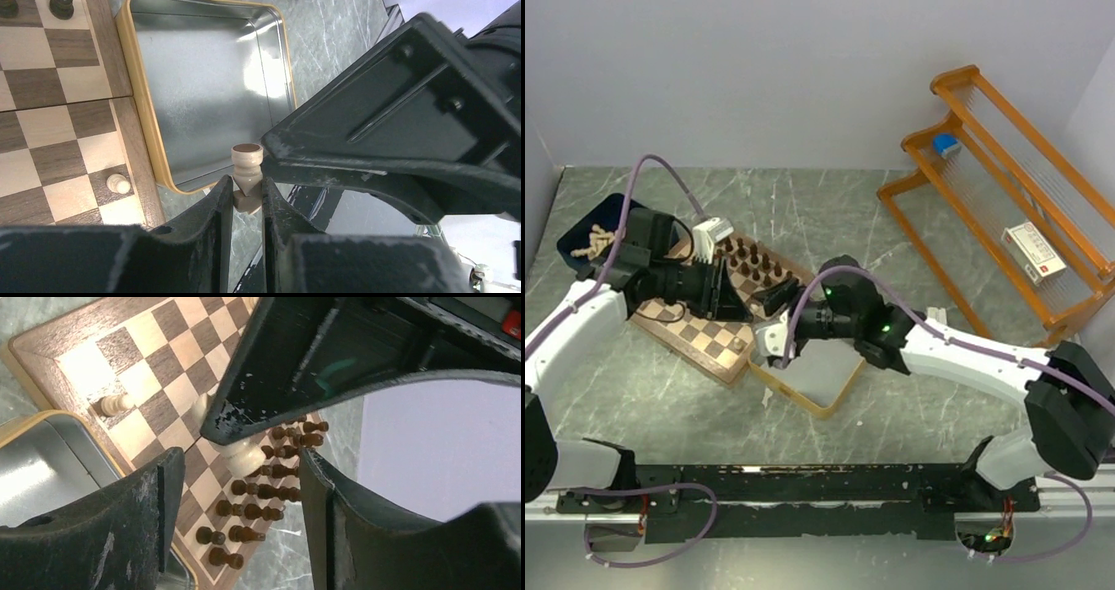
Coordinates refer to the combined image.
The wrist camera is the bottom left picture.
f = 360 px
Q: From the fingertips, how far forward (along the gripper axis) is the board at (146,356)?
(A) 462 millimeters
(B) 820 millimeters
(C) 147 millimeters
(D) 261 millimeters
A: C
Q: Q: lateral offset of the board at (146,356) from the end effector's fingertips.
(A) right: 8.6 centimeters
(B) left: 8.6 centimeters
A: B
